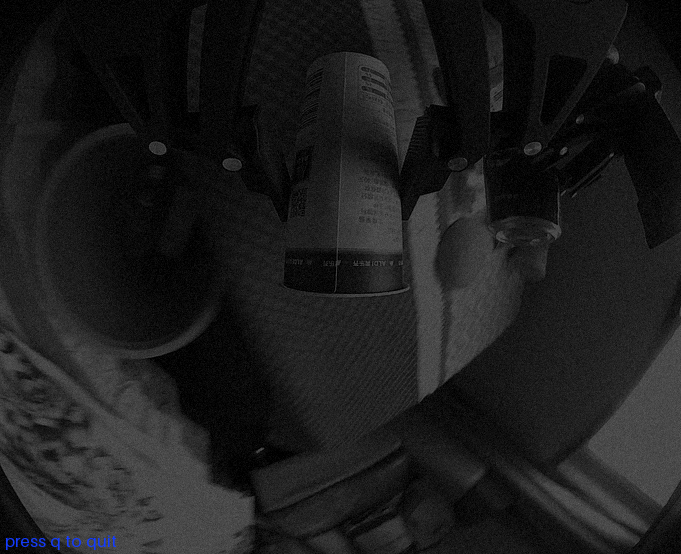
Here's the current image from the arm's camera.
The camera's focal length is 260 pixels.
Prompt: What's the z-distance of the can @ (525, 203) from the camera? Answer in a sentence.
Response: That's 13 cm.

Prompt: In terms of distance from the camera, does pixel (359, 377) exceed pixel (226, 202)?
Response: Yes.

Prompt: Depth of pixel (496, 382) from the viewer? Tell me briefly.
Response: 85 cm.

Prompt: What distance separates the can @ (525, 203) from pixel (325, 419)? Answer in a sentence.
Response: I'd say 33 cm.

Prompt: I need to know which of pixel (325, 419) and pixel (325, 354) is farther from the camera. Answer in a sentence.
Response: I'd go with pixel (325, 419).

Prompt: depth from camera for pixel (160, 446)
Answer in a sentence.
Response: It's about 30 cm away.

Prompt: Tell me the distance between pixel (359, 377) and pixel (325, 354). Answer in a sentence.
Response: I get 7 cm.

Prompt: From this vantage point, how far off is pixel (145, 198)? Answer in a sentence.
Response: That's 30 cm.

